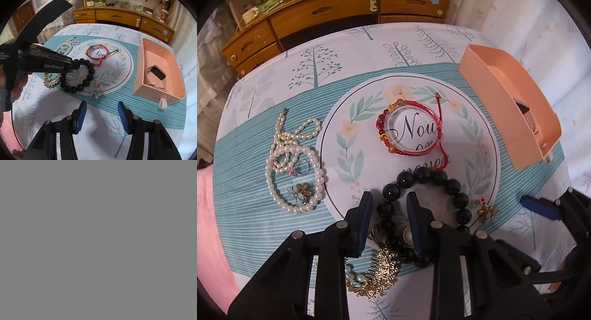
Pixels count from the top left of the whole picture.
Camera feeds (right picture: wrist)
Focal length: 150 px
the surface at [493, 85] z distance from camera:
14 cm
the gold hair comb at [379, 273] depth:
10 cm
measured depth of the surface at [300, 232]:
7 cm
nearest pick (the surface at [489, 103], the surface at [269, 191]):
the surface at [269, 191]
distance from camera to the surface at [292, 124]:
15 cm
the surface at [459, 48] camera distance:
21 cm
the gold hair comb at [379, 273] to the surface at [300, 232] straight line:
8 cm
